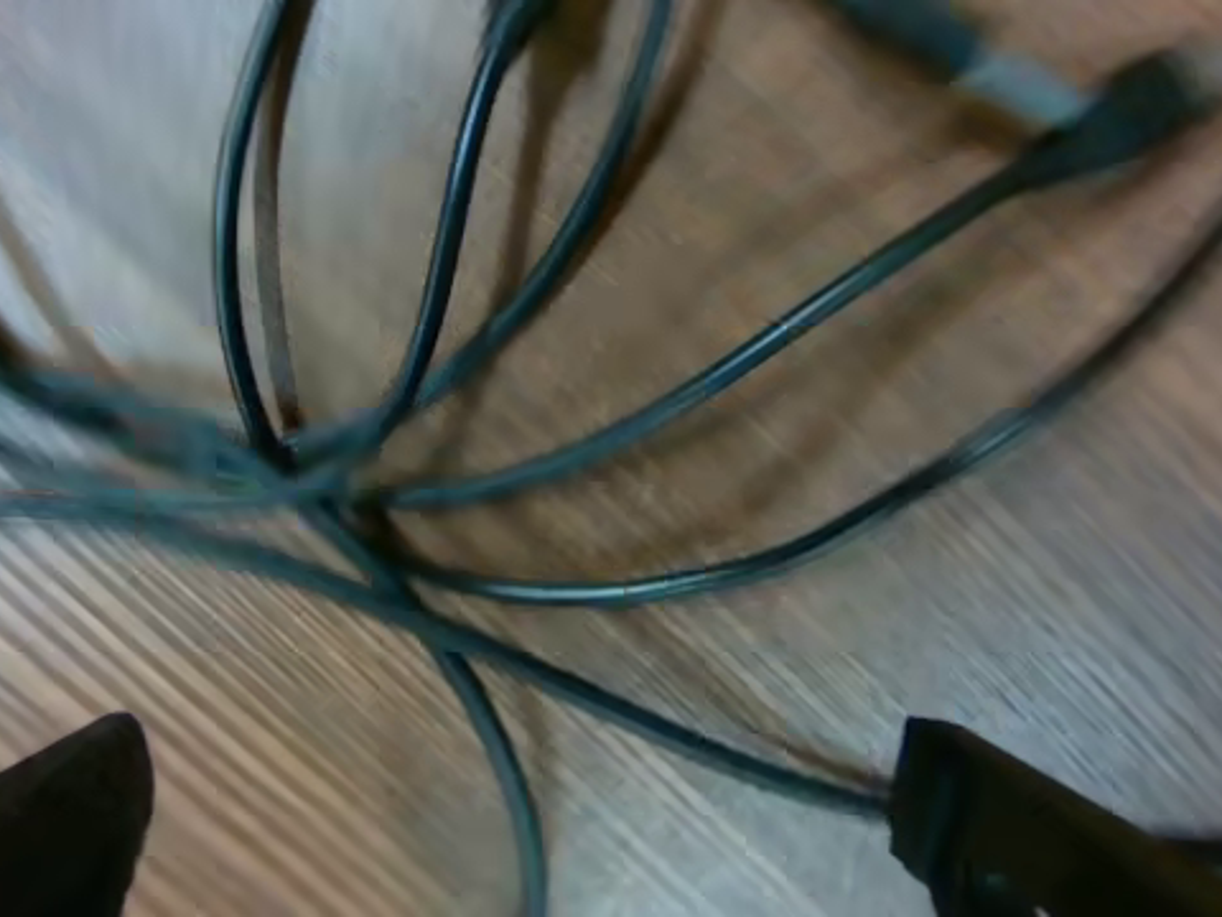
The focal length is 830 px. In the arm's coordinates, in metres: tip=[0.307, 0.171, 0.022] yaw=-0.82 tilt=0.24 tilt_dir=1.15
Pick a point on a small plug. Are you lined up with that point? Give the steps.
Small plug: at (1167, 90)
Spot straight below the gripper: (555, 633)
Error right in the picture ~ 0.076 m
Error up in the picture ~ 0.077 m
Picture right, in the arm's axes = (cos(yaw), sin(yaw)) = (cos(-0.82), sin(-0.82)) = (0.682, -0.731)
Picture up, in the arm's axes = (-sin(yaw), cos(yaw)) = (0.731, 0.682)
Move = error right * picture right + error up * picture up = 0.076 * (0.682, -0.731) + 0.077 * (0.731, 0.682) = (0.108, -0.003) m
Goal = tip + move = (0.307, 0.171) + (0.108, -0.003) = (0.415, 0.168) m
Distance to move = sqrt(0.108**2 + (-0.003)**2) = 0.108 m
Lined up (within 0.02 m)? 0.108 >= 0.02, so no
